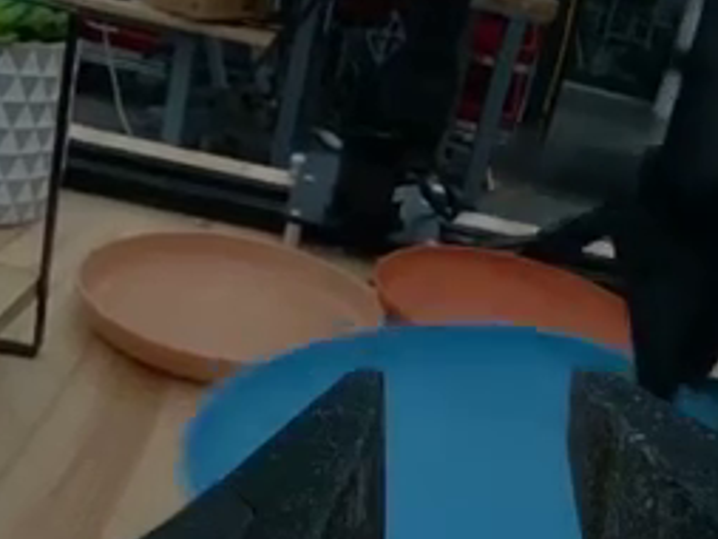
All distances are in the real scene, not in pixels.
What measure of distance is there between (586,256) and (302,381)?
43.3 centimetres

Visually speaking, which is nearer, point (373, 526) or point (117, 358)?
point (373, 526)

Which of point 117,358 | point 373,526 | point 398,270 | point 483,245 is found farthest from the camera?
point 483,245

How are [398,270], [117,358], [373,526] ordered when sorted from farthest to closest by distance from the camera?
[398,270]
[117,358]
[373,526]

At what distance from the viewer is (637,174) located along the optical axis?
33.3cm

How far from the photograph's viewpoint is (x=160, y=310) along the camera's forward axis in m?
0.56

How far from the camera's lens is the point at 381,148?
71.8 cm

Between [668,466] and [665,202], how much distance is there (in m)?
0.29

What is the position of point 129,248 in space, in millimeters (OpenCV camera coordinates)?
(-147, -14, 601)

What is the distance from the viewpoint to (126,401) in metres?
0.46

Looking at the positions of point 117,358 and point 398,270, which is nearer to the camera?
point 117,358

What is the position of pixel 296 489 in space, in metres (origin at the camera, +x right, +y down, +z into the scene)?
(-0.005, 0.017, 0.074)

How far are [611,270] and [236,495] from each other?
2.360 feet

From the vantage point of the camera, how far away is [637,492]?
0.274 ft

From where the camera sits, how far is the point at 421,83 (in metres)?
0.67

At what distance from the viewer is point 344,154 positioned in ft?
2.34

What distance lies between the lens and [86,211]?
0.69 metres

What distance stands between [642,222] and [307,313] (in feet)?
0.95

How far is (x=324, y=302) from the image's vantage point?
24.58 inches

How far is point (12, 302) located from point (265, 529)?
401 mm

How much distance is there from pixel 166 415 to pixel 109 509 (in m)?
0.08

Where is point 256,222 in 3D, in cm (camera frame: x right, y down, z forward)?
(-7.9, -3.7, 73.0)
